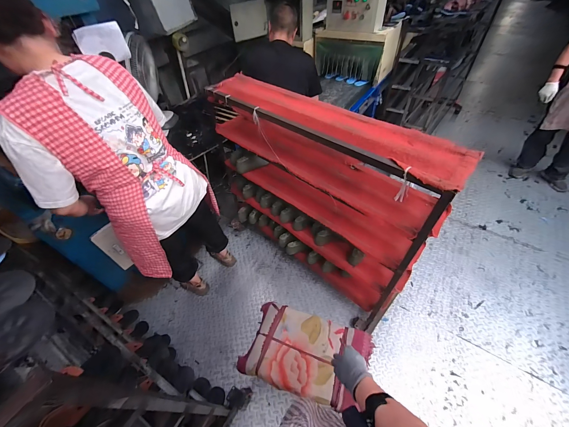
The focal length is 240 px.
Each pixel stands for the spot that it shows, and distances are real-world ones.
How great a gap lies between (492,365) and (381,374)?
1.992 ft

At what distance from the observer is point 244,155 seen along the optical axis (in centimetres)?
140.0

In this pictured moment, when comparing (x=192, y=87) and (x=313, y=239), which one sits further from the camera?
(x=192, y=87)

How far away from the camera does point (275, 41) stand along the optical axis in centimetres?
151.6

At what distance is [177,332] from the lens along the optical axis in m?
1.452

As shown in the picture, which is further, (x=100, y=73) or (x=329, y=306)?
(x=329, y=306)

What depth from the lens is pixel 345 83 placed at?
84.21 inches

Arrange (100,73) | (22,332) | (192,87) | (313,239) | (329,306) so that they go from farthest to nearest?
(192,87), (329,306), (313,239), (100,73), (22,332)

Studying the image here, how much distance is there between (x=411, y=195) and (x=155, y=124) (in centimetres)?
102.1

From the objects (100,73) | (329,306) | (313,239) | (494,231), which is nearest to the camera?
(100,73)

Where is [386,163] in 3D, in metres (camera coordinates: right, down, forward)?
(0.313, -0.152, 0.738)

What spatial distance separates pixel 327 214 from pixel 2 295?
1.015 metres

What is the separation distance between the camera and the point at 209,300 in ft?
5.208

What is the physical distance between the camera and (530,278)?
1640 millimetres

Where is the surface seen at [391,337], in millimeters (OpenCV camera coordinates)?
(623, 721, 1399)

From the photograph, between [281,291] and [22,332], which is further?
[281,291]

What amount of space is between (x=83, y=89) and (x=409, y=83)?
256.8cm

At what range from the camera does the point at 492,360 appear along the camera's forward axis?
4.314 ft

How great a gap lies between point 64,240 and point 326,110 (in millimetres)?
1406

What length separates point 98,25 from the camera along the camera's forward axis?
1.076m

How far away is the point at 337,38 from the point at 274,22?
2.623ft

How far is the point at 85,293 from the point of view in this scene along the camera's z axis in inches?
58.44

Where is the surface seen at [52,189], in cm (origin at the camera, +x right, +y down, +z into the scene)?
(-69.2, -7.2, 72.0)
